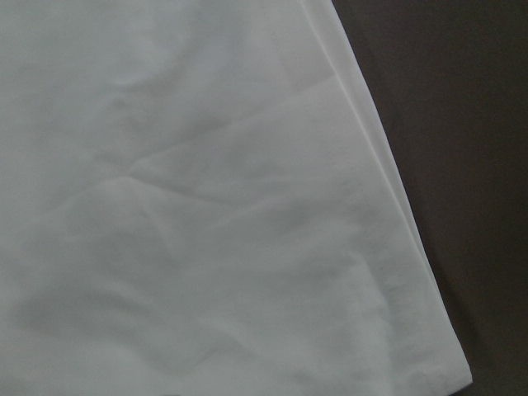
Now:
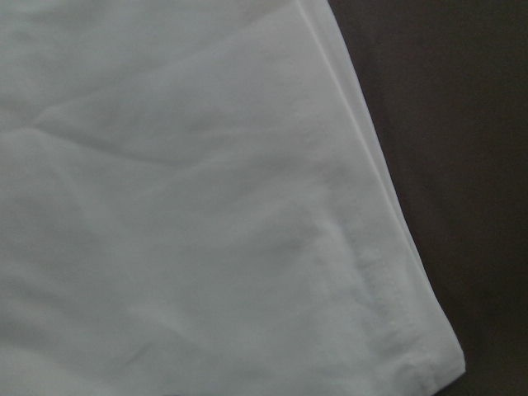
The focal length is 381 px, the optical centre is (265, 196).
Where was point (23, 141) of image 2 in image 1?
[119, 185]
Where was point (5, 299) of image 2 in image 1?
[105, 308]
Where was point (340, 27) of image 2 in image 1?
[372, 94]
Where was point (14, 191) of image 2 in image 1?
[112, 225]
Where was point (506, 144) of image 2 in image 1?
[510, 192]
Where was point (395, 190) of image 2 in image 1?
[416, 229]
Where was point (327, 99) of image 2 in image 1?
[361, 154]
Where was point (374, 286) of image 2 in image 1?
[397, 307]
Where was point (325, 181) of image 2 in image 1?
[358, 220]
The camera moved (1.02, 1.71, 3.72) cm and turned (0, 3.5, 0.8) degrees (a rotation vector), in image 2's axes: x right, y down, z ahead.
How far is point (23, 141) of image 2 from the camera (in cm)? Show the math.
Match in image 1: (119, 185)
Lens distortion: small
Corrected for the turn = (119, 185) rotated by (0, -3.5, -0.8) degrees = (91, 187)
Disparity in x = 91 - 23 = 68 px
Pixels from centre = 91 - 265 = -174 px
Depth = (focal length × move right - pixels from centre × move ahead) / disparity = (381 × 1.02 - (-174) × 3.72) / 68 = (388.62 - (-647.28)) / 68 = 1035.9 / 68 = 15.2 cm
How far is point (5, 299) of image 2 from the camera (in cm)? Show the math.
Match in image 1: (105, 308)
Lens distortion: small
Corrected for the turn = (105, 308) rotated by (0, -3.5, -0.8) degrees = (79, 314)
Disparity in x = 79 - 5 = 74 px
Pixels from centre = 79 - 265 = -186 px
Depth = (focal length × move right - pixels from centre × move ahead) / disparity = (381 × 1.02 - (-186) × 3.72) / 74 = (388.62 - (-691.92)) / 74 = 1080.54 / 74 = 14.6 cm
